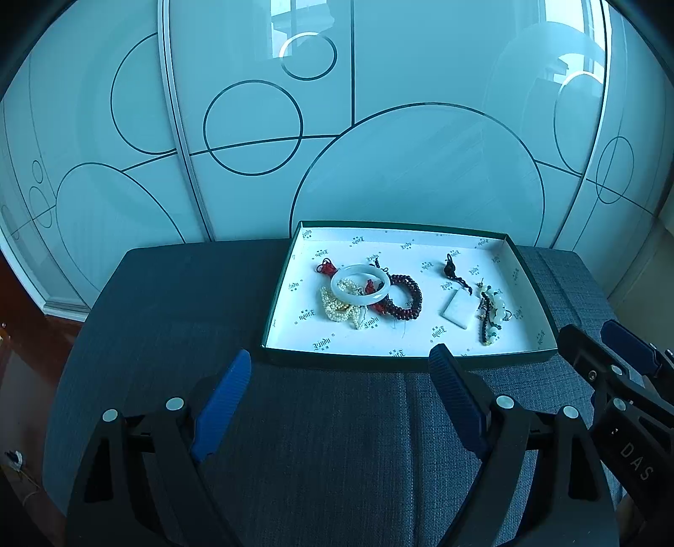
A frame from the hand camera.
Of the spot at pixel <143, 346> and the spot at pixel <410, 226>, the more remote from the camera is the spot at pixel <410, 226>.
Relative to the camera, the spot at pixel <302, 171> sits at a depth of 35.3 cm.
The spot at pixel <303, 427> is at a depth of 21.2 cm.
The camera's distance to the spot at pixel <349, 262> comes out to 35.7 cm.
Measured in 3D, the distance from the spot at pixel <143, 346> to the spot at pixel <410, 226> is 41.7 cm.
